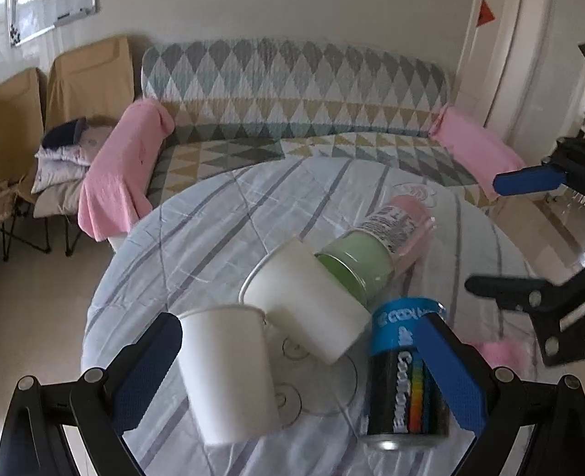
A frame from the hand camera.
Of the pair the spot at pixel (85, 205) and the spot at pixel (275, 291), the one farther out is the spot at pixel (85, 205).
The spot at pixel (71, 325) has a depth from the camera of 85 centimetres.
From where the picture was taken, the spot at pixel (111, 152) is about 68 centimetres away.
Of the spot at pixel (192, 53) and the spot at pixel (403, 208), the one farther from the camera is the spot at pixel (192, 53).
